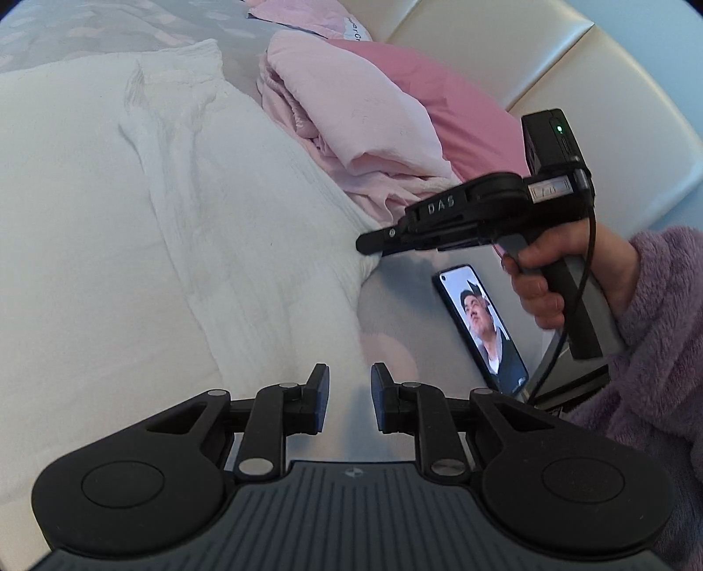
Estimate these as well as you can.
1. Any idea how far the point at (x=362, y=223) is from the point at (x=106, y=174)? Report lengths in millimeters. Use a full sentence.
Measured point to point, the point at (x=362, y=223) and the point at (x=106, y=174) are 231 mm apart.
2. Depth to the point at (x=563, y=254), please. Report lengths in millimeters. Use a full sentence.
In this image, the depth of the point at (x=563, y=254) is roughly 202 mm.
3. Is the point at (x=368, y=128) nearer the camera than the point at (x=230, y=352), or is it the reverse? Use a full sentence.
Between the point at (x=368, y=128) and the point at (x=230, y=352), the one more in the foreground is the point at (x=230, y=352).
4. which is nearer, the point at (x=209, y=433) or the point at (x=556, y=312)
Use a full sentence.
Measured from the camera, the closer of the point at (x=209, y=433) and the point at (x=556, y=312) is the point at (x=209, y=433).
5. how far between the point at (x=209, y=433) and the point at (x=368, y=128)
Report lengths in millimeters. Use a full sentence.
The distance from the point at (x=209, y=433) to the point at (x=368, y=128) is 295 mm.
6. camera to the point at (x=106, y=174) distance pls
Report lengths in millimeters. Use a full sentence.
The camera sees the point at (x=106, y=174) at a depth of 190 mm.
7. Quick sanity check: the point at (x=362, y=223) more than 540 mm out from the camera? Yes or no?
No
